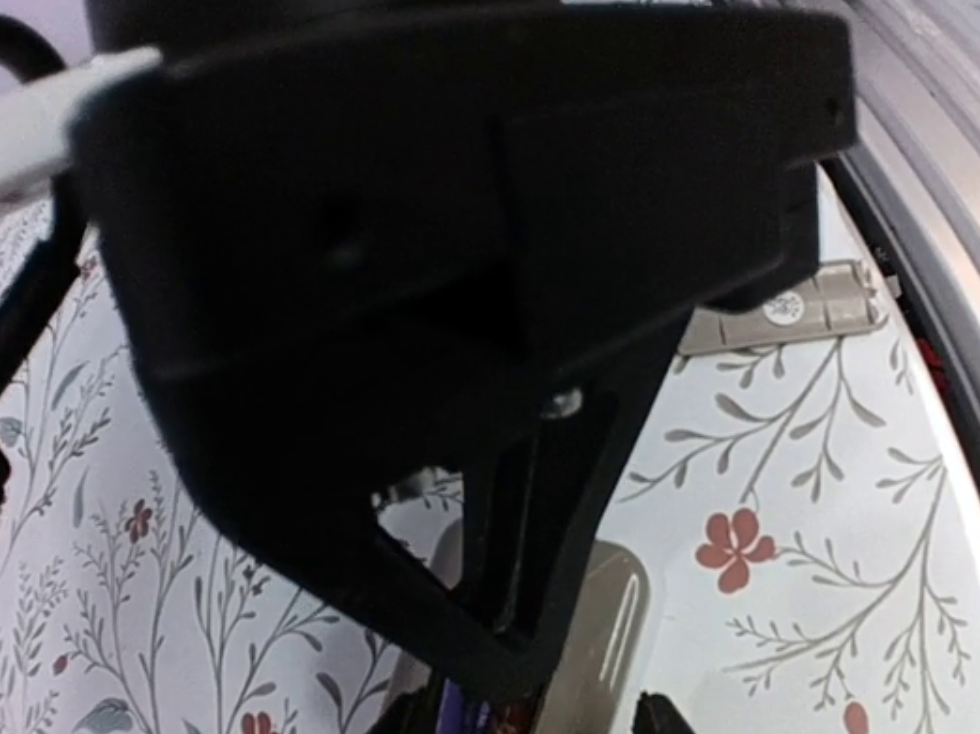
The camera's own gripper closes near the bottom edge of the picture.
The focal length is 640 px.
Within 4.7 centimeters, is the end effector aimed at the dark purple battery?
[A] No
[B] Yes
[B] Yes
The dark purple battery — how far ahead of the fingertips along the approach axis? Report lengths in cm.
0.9 centimeters
